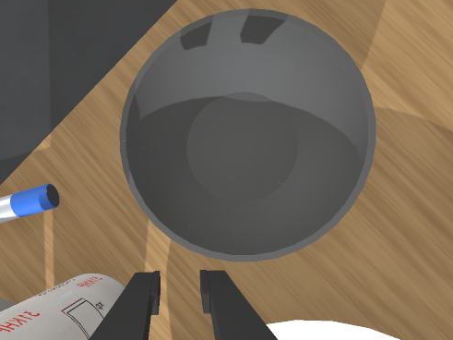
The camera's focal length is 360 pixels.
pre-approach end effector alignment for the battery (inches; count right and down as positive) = (-3.6, -0.2)
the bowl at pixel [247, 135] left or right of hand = right
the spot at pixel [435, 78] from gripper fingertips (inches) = 6.5
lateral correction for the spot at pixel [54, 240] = left
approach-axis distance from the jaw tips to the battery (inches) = 3.1
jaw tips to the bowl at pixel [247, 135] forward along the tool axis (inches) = 3.0
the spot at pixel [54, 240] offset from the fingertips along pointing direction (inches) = 3.4
